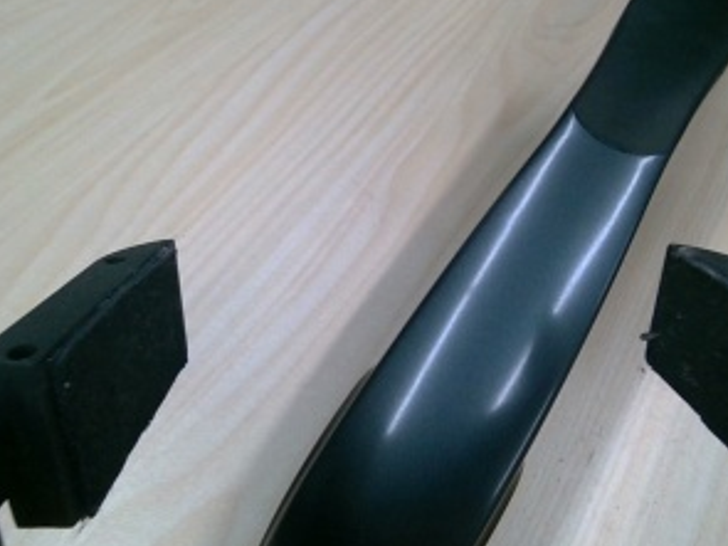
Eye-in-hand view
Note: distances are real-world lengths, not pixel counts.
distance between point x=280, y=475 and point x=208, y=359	49 mm.
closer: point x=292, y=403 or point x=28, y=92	Point x=292, y=403.
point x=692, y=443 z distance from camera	188 mm.
